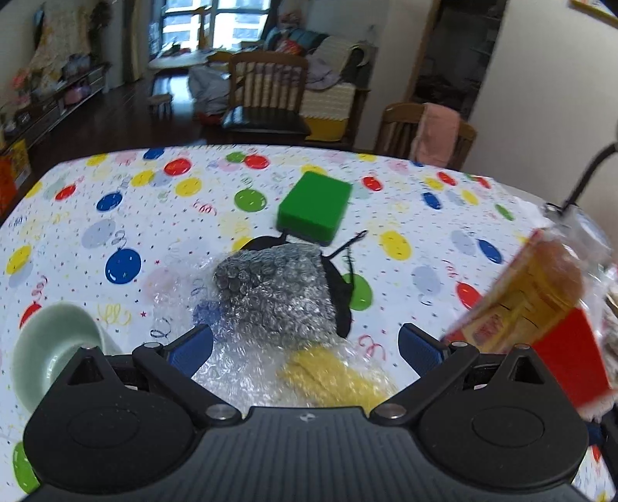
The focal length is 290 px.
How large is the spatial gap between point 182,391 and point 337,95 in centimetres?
188.3

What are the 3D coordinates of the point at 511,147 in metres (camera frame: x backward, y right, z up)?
(-0.787, 0.732, 0.390)

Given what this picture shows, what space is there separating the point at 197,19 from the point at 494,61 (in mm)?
4394

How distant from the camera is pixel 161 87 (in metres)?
2.529

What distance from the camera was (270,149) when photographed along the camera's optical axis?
47.8 cm

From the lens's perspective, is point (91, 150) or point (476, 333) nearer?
point (476, 333)

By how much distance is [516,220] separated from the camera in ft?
1.594

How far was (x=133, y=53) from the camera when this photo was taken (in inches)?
113.75

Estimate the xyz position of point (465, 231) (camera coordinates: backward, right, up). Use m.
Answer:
(-0.412, 0.253, 0.041)

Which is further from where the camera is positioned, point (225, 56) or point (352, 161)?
point (225, 56)

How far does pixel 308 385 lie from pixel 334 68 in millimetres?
2007

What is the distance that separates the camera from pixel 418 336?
0.115 meters

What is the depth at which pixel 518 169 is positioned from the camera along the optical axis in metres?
0.776

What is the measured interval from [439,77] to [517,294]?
3966 millimetres

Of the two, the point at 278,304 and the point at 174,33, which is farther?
the point at 174,33

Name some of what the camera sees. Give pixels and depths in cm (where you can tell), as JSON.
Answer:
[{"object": "green sponge", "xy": [315, 207], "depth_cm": 33.2}, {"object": "yellow cloth", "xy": [332, 379], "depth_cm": 20.3}, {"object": "pale green bowl", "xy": [54, 359]}]

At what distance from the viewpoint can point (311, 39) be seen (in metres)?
2.295

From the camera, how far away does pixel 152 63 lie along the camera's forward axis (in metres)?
2.316
